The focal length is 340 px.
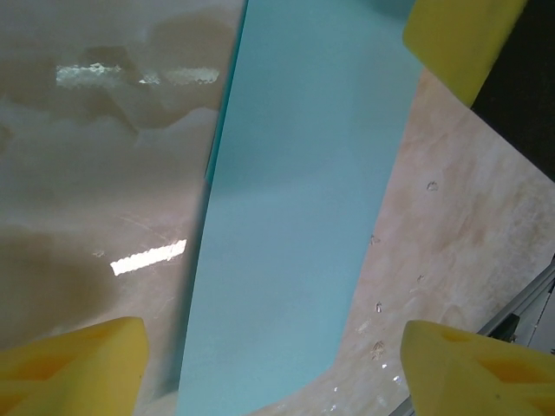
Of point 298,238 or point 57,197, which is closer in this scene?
point 57,197

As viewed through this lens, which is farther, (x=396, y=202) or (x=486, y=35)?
(x=396, y=202)

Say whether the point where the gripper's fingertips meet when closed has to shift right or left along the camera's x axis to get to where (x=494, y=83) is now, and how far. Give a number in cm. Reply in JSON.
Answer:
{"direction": "right", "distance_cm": 5.0}

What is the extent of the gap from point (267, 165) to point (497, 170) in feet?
0.72

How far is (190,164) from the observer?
3.97 inches

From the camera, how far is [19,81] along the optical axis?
0.231ft

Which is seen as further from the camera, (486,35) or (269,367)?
(269,367)

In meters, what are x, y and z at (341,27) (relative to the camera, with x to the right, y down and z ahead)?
(0.024, -0.064, 0.117)

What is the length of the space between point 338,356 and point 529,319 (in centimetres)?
56.2

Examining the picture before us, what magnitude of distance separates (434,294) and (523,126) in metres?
0.22

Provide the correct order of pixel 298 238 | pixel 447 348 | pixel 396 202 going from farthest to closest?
pixel 396 202, pixel 298 238, pixel 447 348

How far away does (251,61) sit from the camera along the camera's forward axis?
0.331ft

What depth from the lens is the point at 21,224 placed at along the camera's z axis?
0.08m

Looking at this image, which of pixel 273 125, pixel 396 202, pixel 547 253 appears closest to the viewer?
pixel 273 125

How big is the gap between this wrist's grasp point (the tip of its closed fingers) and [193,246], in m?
0.04

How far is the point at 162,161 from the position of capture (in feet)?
0.31

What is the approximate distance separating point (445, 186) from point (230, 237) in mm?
153

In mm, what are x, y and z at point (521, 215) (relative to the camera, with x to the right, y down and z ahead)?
(250, 4, 338)

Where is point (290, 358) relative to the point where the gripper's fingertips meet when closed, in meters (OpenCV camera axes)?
(0.009, 0.039, 0.076)

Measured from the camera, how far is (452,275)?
272 millimetres

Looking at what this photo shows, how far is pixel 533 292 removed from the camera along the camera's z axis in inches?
20.66

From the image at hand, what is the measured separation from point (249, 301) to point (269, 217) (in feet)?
0.12

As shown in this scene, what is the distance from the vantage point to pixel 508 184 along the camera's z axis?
281mm

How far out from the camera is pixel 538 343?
2.176 ft

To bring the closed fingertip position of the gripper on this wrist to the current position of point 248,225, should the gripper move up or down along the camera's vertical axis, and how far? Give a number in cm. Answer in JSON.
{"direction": "up", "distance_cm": 2.9}

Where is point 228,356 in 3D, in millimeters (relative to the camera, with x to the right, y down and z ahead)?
(-18, 60, 141)
